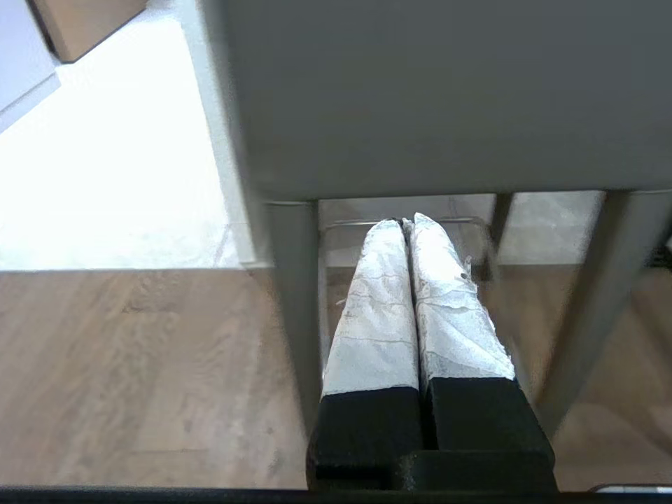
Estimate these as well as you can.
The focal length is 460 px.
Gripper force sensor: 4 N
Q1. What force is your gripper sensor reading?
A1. 4 N.

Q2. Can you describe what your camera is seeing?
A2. My gripper, with its white-wrapped fingers closed together, is pointed at a piece of grey furniture with legs standing on a brown floor, with a bright white area to the left.

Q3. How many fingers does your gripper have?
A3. Two fingers.

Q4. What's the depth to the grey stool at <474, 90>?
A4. 325 mm

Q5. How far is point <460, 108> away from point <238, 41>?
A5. 164 mm

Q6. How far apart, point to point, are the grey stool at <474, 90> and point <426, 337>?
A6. 283 mm

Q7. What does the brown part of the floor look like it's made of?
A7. It looks like wood or a wood-effect material.

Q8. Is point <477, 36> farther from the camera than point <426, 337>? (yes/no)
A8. yes

